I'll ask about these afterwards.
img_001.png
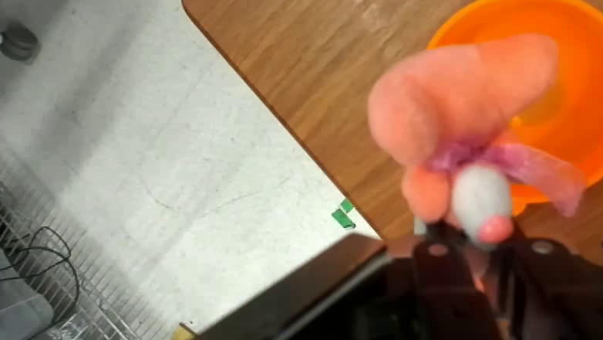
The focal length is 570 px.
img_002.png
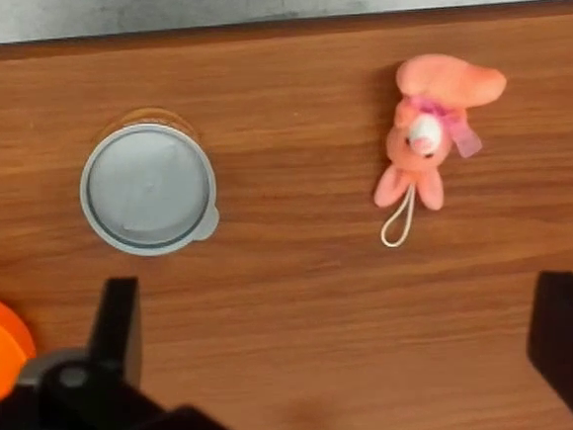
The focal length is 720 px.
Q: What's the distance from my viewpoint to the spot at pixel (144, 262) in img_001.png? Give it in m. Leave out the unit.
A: 1.188
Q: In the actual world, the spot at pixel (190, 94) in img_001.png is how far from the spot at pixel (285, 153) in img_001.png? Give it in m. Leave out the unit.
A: 0.211
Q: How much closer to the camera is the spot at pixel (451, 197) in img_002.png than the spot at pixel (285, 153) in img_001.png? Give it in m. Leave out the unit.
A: 0.611
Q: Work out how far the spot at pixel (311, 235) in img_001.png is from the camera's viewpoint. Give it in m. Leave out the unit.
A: 1.054
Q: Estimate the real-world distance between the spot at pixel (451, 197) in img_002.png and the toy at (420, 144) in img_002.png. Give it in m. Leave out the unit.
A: 0.053
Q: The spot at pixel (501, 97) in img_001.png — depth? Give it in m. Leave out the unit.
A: 0.142
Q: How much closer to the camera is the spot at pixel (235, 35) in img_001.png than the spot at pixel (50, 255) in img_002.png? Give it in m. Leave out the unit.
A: 0.095
